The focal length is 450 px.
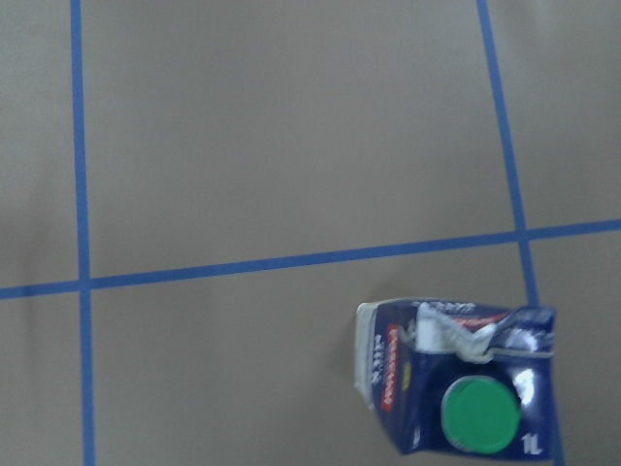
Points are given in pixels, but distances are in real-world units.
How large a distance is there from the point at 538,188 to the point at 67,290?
44.1 cm

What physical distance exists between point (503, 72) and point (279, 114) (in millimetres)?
220

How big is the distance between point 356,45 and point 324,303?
0.250 meters

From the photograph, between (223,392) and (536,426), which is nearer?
(536,426)

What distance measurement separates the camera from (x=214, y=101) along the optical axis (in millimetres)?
430

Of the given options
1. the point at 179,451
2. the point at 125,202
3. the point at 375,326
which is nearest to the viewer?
the point at 375,326

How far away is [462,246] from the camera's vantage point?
413 millimetres

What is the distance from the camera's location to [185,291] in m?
0.406

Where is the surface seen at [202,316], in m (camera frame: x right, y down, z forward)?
(-0.097, 0.072, 0.403)

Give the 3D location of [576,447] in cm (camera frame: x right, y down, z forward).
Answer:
(23.1, 18.4, 39.0)

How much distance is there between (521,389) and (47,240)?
39.9 cm

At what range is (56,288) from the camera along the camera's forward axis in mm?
405

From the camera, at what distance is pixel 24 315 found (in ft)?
1.317

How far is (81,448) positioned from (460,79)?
18.87 inches

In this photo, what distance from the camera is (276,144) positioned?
425 mm

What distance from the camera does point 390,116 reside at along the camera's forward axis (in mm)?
429

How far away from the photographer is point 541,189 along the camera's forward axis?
42.1 cm

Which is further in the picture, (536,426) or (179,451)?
(179,451)

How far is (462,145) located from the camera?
0.426 metres

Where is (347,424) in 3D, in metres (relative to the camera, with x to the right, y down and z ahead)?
(0.032, 0.164, 0.392)

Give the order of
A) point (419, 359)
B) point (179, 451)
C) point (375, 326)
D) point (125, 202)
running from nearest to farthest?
1. point (419, 359)
2. point (375, 326)
3. point (179, 451)
4. point (125, 202)

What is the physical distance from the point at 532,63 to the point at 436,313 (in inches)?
13.67

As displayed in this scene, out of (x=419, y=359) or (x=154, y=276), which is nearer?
(x=419, y=359)
